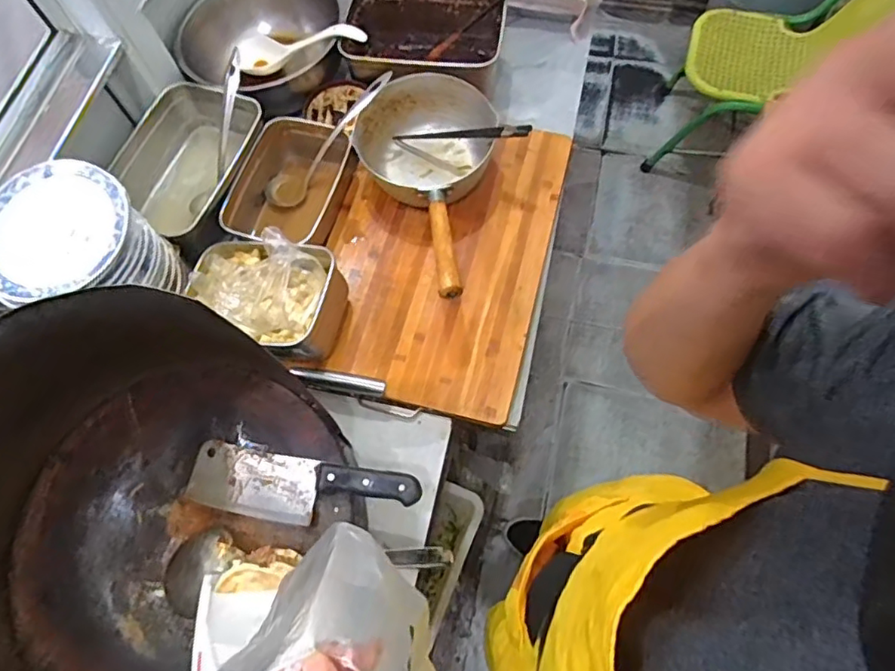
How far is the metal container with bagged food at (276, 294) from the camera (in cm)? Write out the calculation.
Edge pixels: (196, 263), (343, 320)
Actual span ~ 20.1 cm
Apparent span = sqrt((343 - 196)**2 + (320 - 263)**2) = 158 px
Focal length ~ 580 px
Depth = focal length * actual span / apparent span = 580 * 20.1 / 158 = 73.8 cm
